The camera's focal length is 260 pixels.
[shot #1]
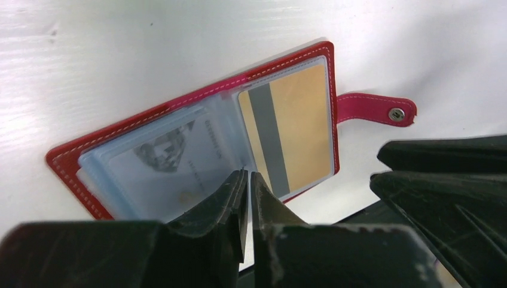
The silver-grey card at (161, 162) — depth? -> About 13.8 cm
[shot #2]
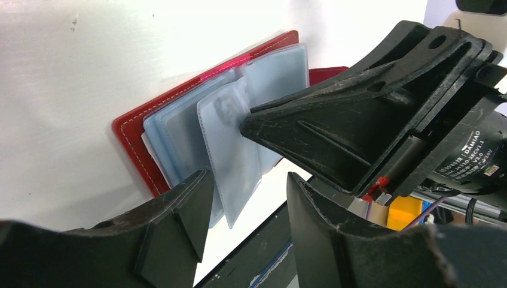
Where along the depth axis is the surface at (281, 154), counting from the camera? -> About 16.0 cm
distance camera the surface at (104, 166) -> About 13.1 cm
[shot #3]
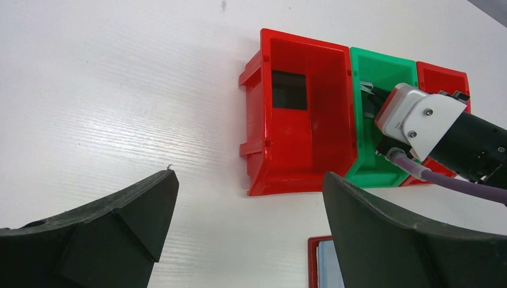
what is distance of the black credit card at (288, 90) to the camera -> About 37.0 cm
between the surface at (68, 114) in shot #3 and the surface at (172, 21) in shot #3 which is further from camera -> The surface at (172, 21) in shot #3
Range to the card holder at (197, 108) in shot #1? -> About 13.5 cm
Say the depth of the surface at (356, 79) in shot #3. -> About 31.9 cm
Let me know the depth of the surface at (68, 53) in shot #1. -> About 10.1 cm
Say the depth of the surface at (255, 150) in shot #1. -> About 16.1 cm
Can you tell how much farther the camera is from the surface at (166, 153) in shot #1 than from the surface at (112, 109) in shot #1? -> About 2.1 cm
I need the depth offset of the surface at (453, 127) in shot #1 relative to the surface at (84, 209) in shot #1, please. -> About 14.6 cm
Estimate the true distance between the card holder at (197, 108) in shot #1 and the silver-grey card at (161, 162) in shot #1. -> About 3.5 cm
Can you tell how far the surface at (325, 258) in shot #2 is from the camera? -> About 6.0 cm
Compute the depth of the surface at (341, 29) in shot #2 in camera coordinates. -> About 28.4 cm
